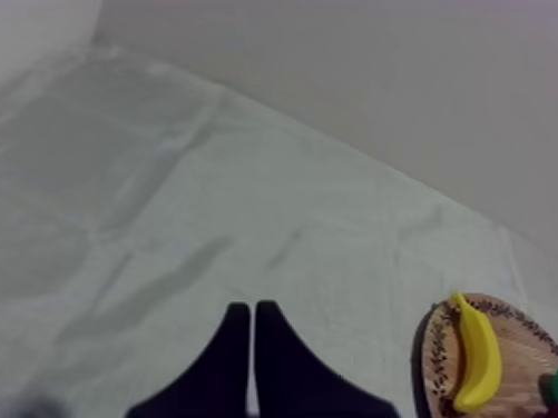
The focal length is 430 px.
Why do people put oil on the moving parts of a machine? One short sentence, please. Oil reduces friction and wear between the moving parts.
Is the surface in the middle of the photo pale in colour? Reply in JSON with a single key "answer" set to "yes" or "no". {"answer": "yes"}
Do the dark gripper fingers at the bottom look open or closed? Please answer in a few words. Closed, or very nearly so
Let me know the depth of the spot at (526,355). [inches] 17.7in
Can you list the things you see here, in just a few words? Yellow banana, round brown basket or plate, partial green object, pale cloth-like surface, dark gripper
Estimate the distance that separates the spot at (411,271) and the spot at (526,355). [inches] 7.5in
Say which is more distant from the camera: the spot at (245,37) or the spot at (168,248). the spot at (245,37)
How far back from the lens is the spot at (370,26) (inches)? 23.5in
